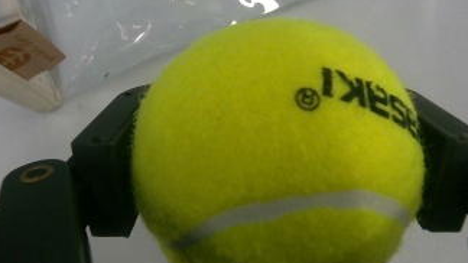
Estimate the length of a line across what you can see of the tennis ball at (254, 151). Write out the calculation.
Real size ~ 6.3 cm
Edge pixels: (133, 151), (421, 151)
Apparent size = 421 - 133 = 288 px
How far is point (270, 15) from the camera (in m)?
0.153
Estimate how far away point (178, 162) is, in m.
0.062
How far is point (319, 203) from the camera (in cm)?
5.6
